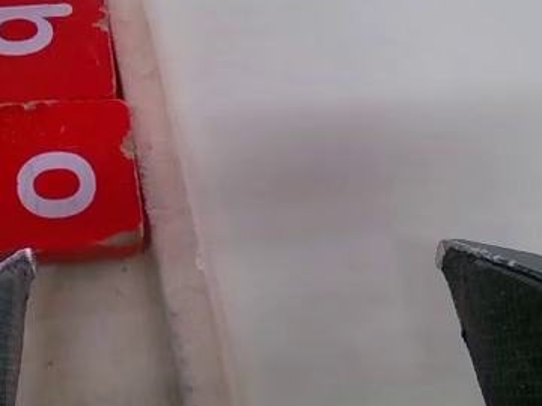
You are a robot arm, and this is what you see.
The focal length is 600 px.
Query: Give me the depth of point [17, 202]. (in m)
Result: 0.105 meters
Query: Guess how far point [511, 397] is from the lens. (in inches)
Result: 3.4 inches
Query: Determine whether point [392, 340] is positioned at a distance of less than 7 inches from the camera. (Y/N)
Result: Y
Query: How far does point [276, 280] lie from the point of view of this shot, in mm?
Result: 118 millimeters
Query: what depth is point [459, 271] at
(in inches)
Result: 3.9 inches
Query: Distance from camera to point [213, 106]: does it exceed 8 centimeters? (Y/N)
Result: Y
